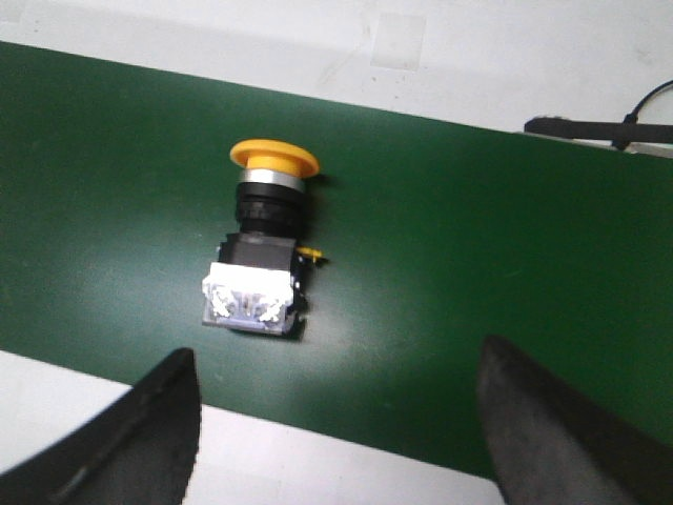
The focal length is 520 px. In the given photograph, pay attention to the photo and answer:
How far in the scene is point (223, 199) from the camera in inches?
9.57

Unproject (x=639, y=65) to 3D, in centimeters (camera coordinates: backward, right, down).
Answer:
(-32.1, 18.8, -10.7)

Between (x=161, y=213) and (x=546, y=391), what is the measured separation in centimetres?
19.7

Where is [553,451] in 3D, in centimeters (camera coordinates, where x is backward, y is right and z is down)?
(-8.1, 3.4, 3.3)

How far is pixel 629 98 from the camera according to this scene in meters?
0.315

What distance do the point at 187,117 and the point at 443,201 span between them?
13.0 cm

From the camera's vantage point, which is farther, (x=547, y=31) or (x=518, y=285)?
(x=547, y=31)

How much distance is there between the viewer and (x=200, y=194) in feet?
0.801

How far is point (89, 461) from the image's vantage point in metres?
0.071

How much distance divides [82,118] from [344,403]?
186mm

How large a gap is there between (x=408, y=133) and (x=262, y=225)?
0.085 m

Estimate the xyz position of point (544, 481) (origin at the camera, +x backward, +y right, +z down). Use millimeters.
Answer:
(-85, 34, 39)

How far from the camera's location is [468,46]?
0.333 metres

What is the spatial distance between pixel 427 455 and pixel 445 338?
0.154 feet

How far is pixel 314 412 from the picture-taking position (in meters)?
0.216

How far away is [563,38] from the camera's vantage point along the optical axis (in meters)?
0.330

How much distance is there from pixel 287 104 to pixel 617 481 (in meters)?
0.219

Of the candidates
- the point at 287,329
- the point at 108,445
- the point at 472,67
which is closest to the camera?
the point at 108,445

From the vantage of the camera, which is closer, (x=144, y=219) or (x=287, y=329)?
(x=287, y=329)

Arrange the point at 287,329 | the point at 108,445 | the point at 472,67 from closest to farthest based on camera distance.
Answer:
the point at 108,445, the point at 287,329, the point at 472,67

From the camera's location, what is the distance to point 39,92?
0.863 ft

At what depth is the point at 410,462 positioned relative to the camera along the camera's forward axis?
0.900 feet
